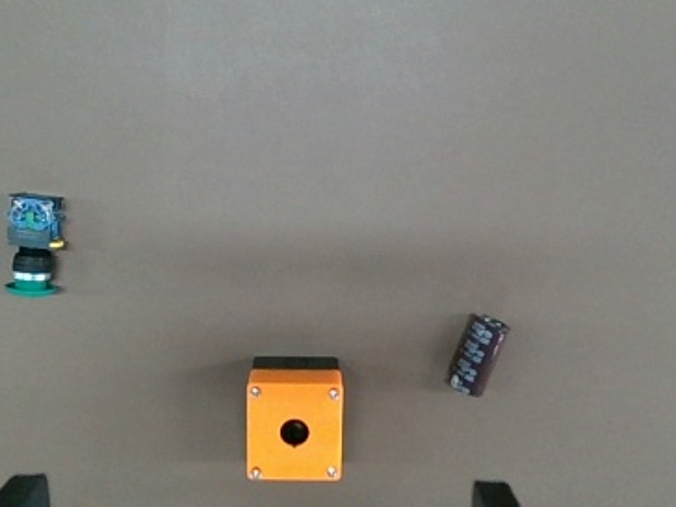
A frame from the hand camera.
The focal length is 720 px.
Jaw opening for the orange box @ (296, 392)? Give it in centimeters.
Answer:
7 centimeters
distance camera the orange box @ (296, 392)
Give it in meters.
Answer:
0.54 meters
